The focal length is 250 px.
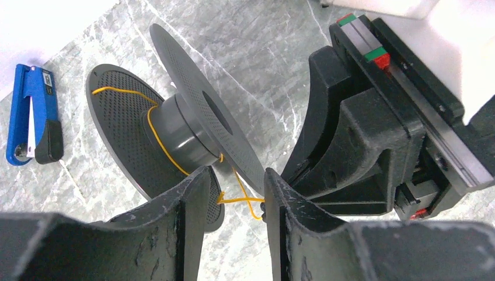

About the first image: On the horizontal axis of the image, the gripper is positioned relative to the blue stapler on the right.
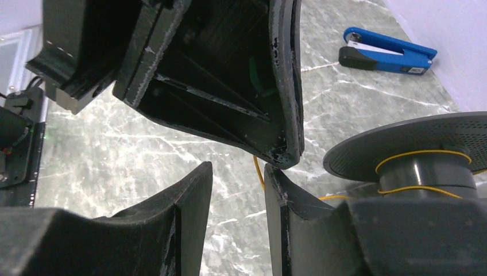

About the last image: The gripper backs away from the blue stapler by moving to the left.
